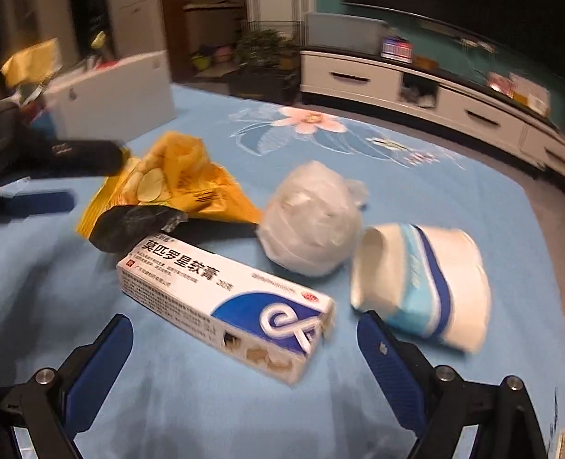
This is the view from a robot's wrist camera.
Query: Estimate depth: the spot at pixel (131, 181).
Result: 162 millimeters.
Query: The spot at pixel (141, 82) — depth?
Result: 331 millimeters.
Query: Tell me the distance from the viewpoint to the blue floral tablecloth at (459, 223). (Use "null" if it's out of view.)
Result: 237 millimeters.
Query: How far away from the viewer does the white ointment box at (224, 300) sit? (Use "null" if it's out of view.)
Result: 149 millimeters.
